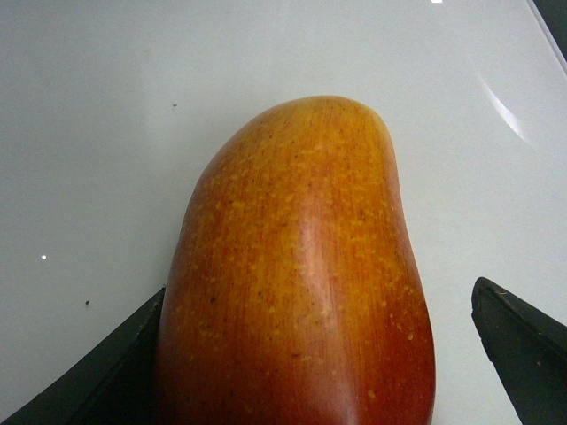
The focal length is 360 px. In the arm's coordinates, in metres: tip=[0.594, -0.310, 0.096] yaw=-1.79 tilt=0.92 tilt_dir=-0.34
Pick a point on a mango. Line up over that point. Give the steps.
Mango: at (300, 284)
Going straight down, the gripper lands at: (322, 301)
Gap right in the image ≈ -0.013 m
Gap up in the image ≈ -0.003 m
Image right, in the arm's axes = (cos(yaw), sin(yaw)) = (cos(-1.79), sin(-1.79)) = (-0.217, -0.976)
Image up, in the arm's axes = (-sin(yaw), cos(yaw)) = (0.976, -0.217)
Move = gap right × image right + gap up × image up = -0.013 × (-0.217, -0.976) + (-0.003) × (0.976, -0.217) = (0.000, 0.013) m
Goal = tip + move = (0.594, -0.310) + (0.000, 0.013) = (0.594, -0.297) m
Length of the move = √(0.000² + 0.013²) = 0.013 m
Lined up to begin with (within 0.02 m)? 0.013 < 0.02, so yes
